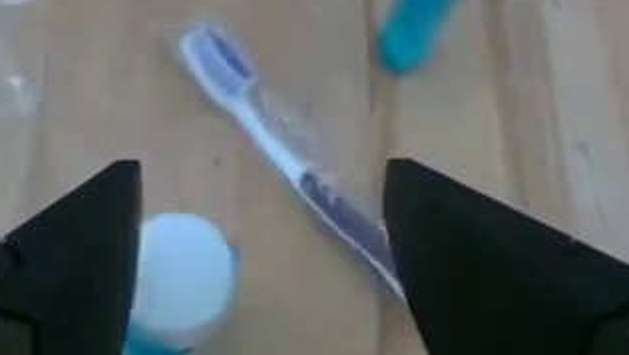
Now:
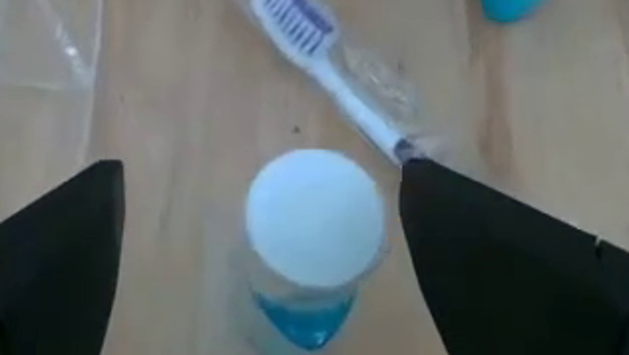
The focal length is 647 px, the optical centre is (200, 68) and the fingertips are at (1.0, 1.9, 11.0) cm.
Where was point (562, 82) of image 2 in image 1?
[444, 127]
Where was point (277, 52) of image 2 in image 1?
[202, 92]
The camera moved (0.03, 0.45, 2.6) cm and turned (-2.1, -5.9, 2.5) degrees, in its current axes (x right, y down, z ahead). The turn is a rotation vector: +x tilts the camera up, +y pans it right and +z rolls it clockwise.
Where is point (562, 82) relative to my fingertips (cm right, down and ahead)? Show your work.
Match in image 1: (444, 127)
Lens distortion: small, but the shift is too small to rely on once the turn is undone
Estimated depth: about 19.9 cm
Right of the camera = (x - centre x) * depth / focal length = (562 - 200) * 19.9 / 647 = 11.1 cm
Down from the camera = (y - centre y) * depth / focal length = (82 - 68) * 19.9 / 647 = 0.4 cm
From the fingertips = (right, down, depth) - fingertips = (11.1, 0.4, 19.9) - (1.0, 1.9, 11.0) = (10.1, -1.5, 8.9) cm
Between the fingers? no
